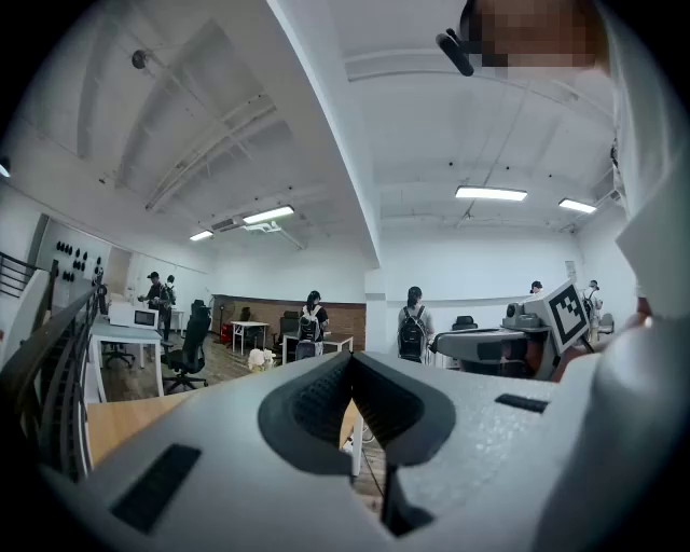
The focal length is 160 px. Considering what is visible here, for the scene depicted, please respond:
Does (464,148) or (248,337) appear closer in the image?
(464,148)

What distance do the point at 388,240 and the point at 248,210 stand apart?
3.248 metres

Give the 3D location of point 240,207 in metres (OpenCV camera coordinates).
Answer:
(-2.359, -1.488, 3.194)

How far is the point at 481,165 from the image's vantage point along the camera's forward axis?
5.740ft

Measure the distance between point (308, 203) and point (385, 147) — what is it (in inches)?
68.26

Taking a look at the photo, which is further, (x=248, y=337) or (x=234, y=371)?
(x=248, y=337)

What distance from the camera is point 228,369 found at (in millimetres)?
2246

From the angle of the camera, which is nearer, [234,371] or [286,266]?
[234,371]

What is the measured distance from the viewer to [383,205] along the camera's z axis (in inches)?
117.18

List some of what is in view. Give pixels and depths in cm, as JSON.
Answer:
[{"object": "flowers", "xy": [260, 359], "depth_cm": 64.4}]

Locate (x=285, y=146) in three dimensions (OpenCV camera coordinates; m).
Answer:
(-0.840, -1.788, 1.877)

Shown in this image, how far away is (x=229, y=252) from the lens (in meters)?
4.652

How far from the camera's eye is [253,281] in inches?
165.63

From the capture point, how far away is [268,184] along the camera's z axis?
2617mm

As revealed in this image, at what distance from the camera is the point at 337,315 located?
3518 mm

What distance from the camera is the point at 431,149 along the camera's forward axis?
1.761 meters

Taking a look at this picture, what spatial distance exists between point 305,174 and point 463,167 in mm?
2492

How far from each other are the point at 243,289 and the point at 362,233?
4090mm
